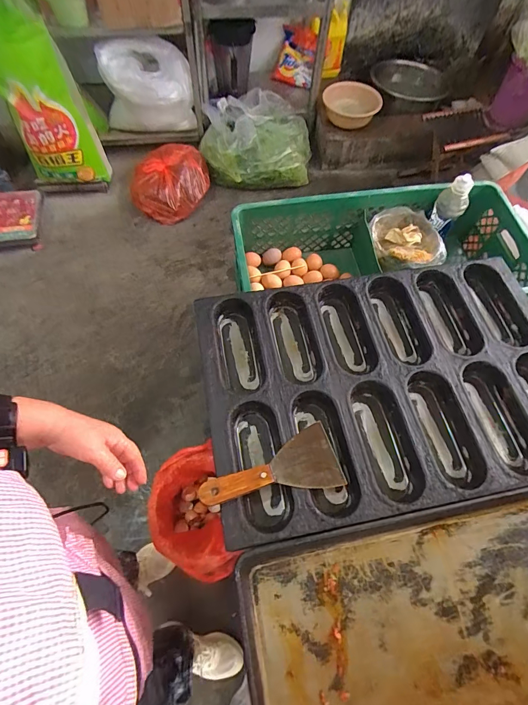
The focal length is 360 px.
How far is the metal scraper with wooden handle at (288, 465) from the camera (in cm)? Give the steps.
Edges: (201, 503), (329, 439)
Physical span ≈ 19.7 cm
Apparent span = √((329 - 201)² + (503 - 439)²) = 143 px
Depth = focal length · physical span / apparent span = 360 · 19.7 / 143 = 49.6 cm
